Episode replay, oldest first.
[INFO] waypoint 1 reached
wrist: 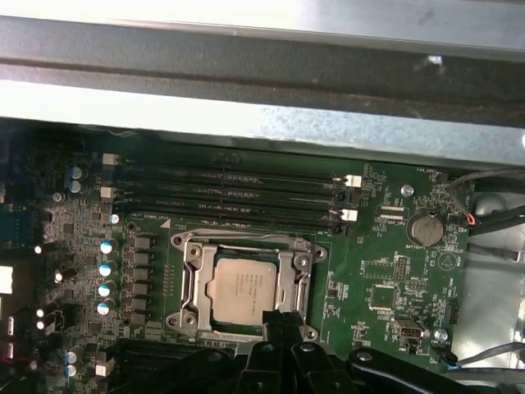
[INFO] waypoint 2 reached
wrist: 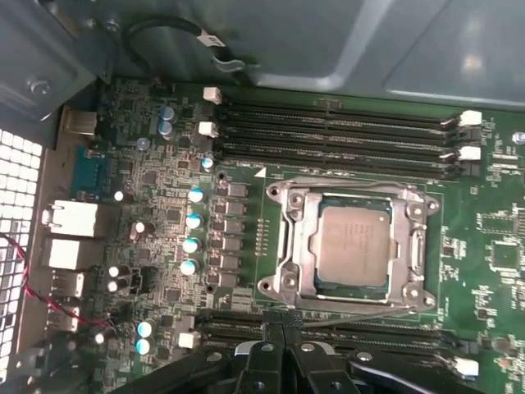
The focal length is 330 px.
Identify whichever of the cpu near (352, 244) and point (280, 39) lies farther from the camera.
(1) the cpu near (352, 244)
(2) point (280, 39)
(1)
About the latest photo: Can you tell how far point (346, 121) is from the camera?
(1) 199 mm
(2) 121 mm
(1)
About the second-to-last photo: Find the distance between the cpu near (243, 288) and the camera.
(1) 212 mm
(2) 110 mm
(1)
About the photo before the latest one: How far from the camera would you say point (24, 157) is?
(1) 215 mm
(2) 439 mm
(1)
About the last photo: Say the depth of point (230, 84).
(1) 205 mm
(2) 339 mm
(1)
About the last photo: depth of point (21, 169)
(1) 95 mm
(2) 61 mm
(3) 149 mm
(3)
